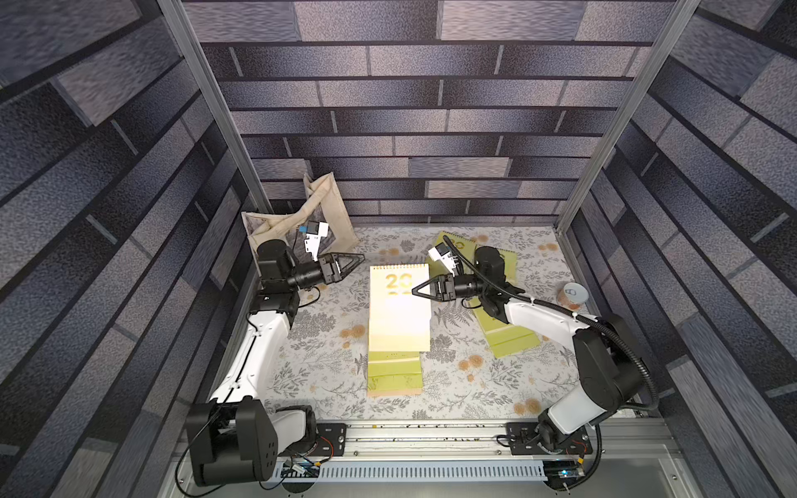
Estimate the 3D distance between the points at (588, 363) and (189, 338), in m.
0.904
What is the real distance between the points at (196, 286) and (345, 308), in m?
0.421
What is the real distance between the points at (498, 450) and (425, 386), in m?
0.229
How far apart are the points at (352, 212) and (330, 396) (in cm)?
69.3
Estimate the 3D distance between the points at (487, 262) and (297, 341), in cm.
62.8
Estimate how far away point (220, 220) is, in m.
0.914
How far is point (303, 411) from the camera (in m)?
0.662
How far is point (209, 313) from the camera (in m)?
0.867
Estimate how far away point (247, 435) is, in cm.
39.9
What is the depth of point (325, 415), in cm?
79.9
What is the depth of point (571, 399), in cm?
57.6
